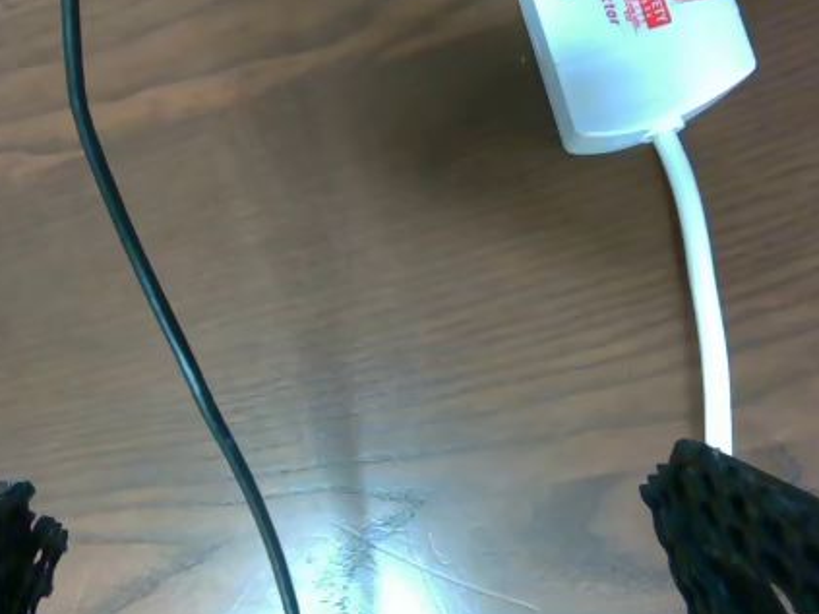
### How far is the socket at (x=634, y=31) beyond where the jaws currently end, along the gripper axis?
16.3 cm.

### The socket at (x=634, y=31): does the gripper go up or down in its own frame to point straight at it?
Up.

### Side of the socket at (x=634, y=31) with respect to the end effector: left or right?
Right.

